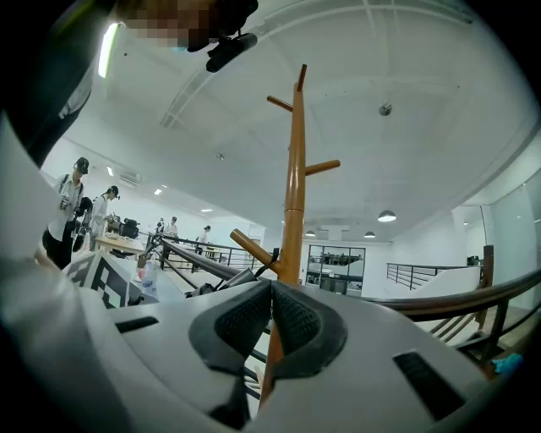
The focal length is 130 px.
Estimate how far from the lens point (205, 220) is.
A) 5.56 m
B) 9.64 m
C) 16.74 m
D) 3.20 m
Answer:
A
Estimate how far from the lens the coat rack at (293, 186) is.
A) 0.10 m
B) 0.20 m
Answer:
B
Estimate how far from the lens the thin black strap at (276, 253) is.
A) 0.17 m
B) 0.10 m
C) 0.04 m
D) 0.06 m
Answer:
A
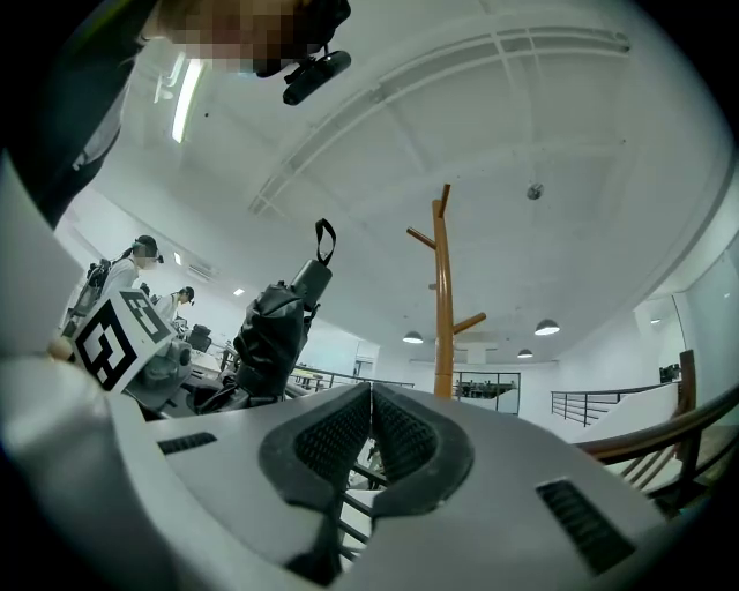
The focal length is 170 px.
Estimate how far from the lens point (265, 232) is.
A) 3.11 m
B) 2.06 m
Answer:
A
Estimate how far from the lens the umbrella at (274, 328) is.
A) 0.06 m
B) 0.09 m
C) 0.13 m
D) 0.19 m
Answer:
C
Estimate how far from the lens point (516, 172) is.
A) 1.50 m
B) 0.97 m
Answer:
A
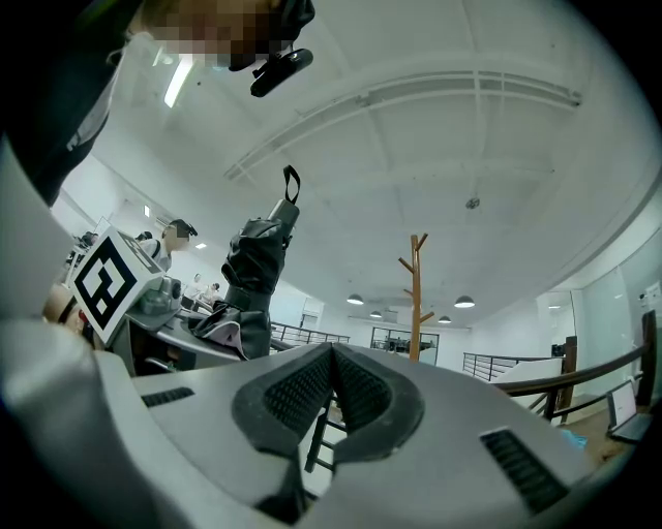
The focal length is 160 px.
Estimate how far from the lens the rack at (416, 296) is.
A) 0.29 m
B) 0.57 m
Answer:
B
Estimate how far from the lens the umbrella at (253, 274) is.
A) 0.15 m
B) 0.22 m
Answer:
A
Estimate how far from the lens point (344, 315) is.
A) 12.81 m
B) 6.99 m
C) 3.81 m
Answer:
B
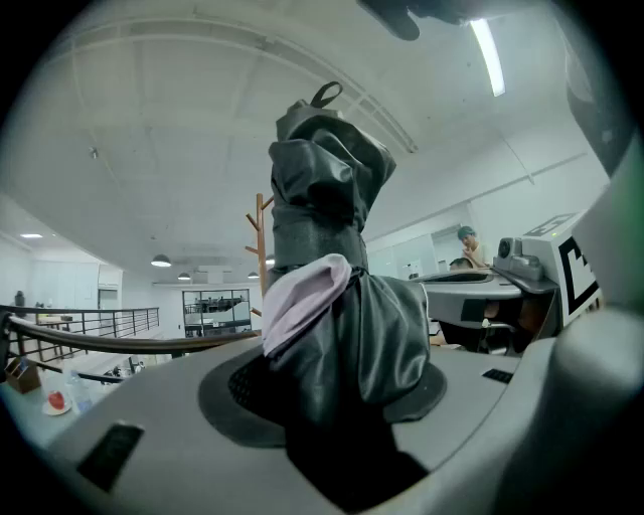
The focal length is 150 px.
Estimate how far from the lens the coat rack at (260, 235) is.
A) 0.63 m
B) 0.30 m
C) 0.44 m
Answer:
A
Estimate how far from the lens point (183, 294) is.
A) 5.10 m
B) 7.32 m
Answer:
A
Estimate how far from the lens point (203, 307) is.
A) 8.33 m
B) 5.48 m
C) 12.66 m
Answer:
B
